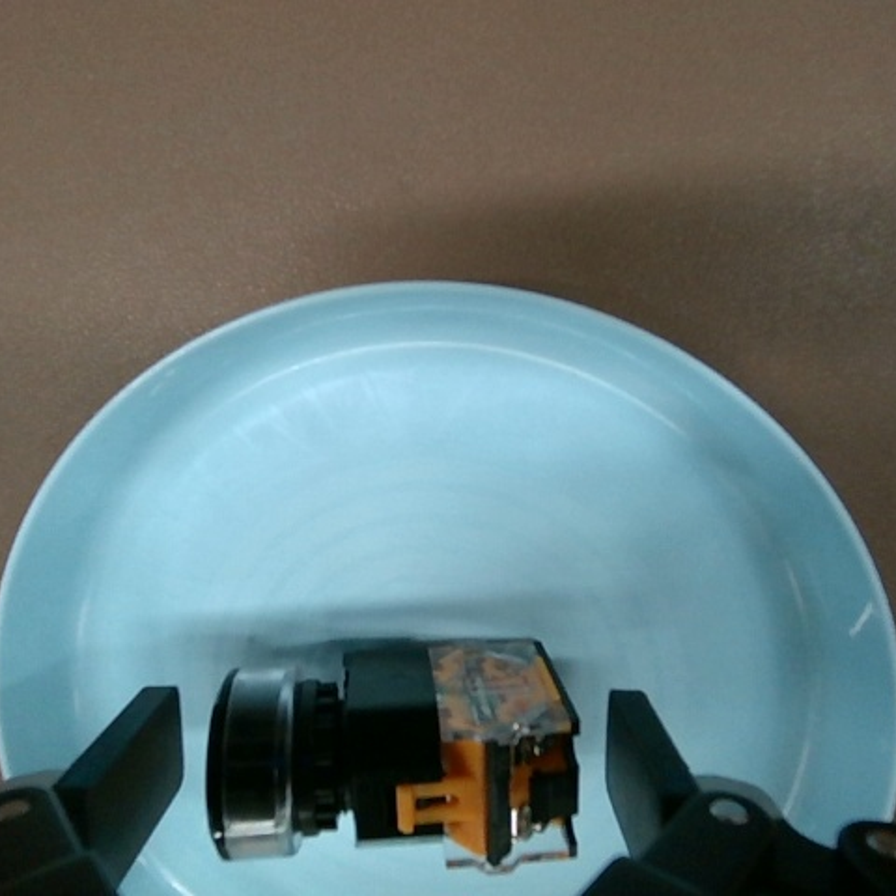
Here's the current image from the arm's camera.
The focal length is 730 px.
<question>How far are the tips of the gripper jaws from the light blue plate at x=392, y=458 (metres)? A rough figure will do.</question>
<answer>0.06</answer>
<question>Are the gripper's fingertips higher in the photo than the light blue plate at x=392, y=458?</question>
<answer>no</answer>
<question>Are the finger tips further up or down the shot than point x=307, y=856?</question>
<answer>up</answer>
